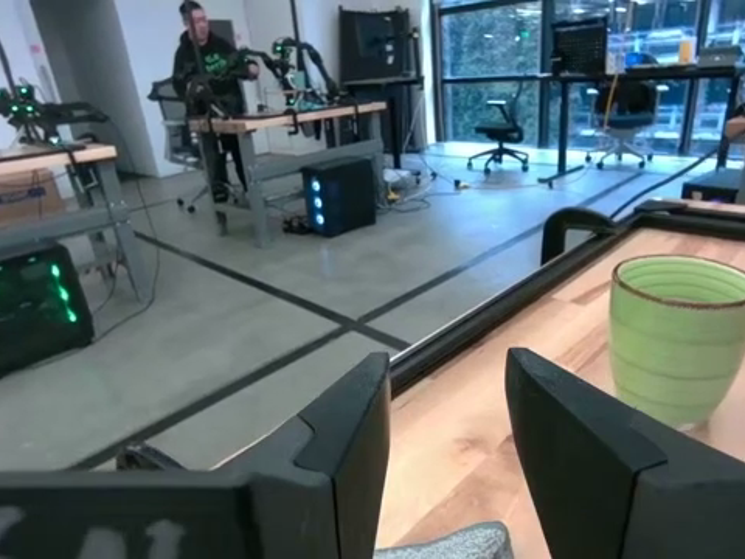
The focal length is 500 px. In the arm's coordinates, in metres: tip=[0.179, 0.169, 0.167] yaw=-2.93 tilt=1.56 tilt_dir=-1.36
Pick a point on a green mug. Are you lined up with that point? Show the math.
Green mug: pixel (668, 320)
Where the gripper would land if it went straight down: below the image
Gap right in the image ≈ 0.149 m
Gap up in the image ≈ 0.183 m
Image right, in the arm's axes = (cos(yaw), sin(yaw)) = (cos(-2.93), sin(-2.93)) = (-0.978, -0.210)
Image up, in the arm's axes = (-sin(yaw), cos(yaw)) = (0.210, -0.978)
Move = gap right × image right + gap up × image up = 0.149 × (-0.978, -0.210) + 0.183 × (0.210, -0.978) = (-0.107, -0.210) m
New position = tip + move = (0.179, 0.169) + (-0.107, -0.210) = (0.072, -0.041) m
Distance to move = √((-0.107)² + (-0.210)²) = 0.236 m
Lined up (within 0.02 m)? 0.236 ≥ 0.02, so no
